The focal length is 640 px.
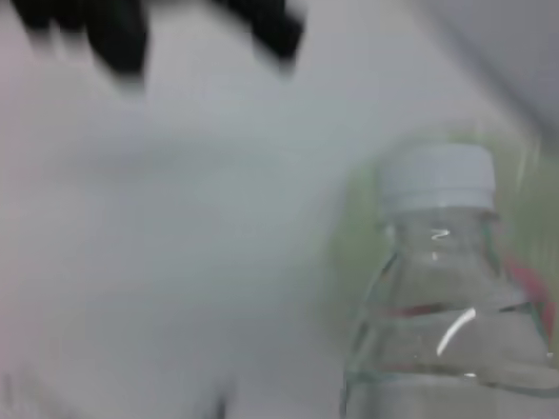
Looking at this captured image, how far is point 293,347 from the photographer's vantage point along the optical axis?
15.62 inches

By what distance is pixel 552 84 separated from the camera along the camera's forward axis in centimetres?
53.8

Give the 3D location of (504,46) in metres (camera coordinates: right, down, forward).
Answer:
(0.205, -0.148, 0.586)

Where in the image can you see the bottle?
(450, 322)

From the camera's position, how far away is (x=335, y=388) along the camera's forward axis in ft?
1.231

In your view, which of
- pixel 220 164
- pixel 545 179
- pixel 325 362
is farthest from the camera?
pixel 220 164

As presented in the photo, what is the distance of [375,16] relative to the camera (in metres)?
0.776

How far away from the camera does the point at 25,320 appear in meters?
0.404

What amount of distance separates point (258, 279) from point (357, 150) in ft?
0.593

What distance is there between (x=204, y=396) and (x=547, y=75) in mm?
388

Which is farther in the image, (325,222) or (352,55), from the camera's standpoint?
(352,55)

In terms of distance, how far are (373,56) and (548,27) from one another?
209 mm

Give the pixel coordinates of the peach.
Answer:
(534,295)

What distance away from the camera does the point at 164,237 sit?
46.8 cm

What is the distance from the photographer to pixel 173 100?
2.005 feet

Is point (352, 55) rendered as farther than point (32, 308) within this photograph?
Yes

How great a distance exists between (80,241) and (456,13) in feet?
1.417

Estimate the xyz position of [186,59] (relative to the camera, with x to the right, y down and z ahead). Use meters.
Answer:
(-0.097, -0.157, 0.672)

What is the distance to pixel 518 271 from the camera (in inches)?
17.71
